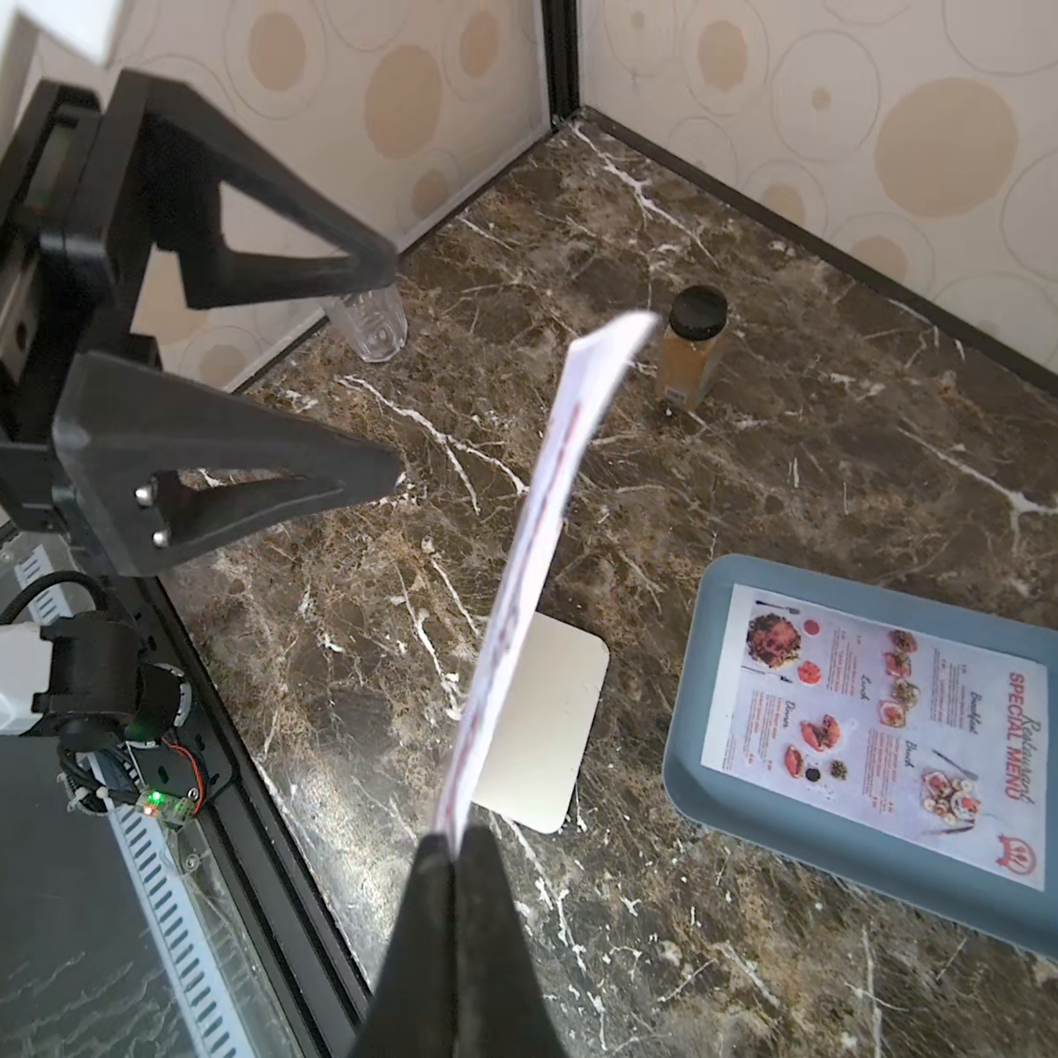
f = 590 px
Would the menu at pixel (890,725) make it through a 60 mm-wide passage?
No

What's the camera depth reading for the menu at pixel (890,725)? I need it in mm.
Close to 427 mm.

